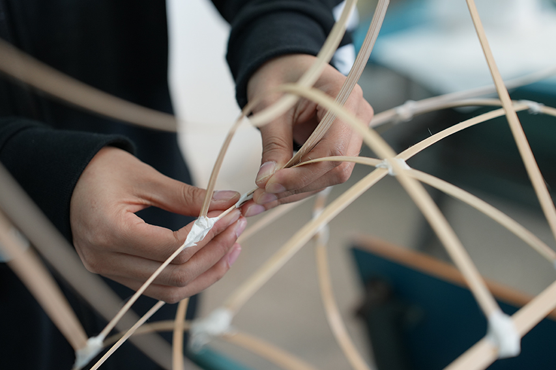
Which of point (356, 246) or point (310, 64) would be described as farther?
point (356, 246)

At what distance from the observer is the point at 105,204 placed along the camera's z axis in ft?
0.77

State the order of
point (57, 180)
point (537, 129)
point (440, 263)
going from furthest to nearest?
point (537, 129) > point (440, 263) > point (57, 180)

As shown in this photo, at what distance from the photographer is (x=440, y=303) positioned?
2.00 feet

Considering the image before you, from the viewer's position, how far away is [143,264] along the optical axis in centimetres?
24

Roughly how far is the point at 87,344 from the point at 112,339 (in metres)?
0.05

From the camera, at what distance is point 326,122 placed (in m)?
0.23

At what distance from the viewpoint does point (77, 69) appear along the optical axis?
15.8 inches

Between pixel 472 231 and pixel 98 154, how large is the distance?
1.00 m

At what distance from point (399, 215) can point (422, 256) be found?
0.57 meters

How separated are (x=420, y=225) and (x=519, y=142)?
0.97m

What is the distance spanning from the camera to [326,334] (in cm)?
95

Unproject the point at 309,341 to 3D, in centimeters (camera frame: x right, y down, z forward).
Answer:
(7, 37, 94)

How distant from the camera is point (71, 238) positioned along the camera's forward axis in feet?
0.87

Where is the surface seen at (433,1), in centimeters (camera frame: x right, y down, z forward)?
(50, -59, 129)

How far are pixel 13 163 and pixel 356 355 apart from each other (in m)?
0.29

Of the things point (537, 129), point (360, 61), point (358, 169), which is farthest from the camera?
point (537, 129)

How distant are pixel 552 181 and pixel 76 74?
864mm

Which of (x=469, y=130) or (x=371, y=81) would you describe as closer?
(x=469, y=130)

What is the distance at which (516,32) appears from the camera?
1092mm

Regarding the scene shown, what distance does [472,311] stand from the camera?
58cm

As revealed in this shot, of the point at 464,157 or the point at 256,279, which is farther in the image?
the point at 464,157

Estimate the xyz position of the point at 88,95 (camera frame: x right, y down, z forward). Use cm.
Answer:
(-12, -6, 26)
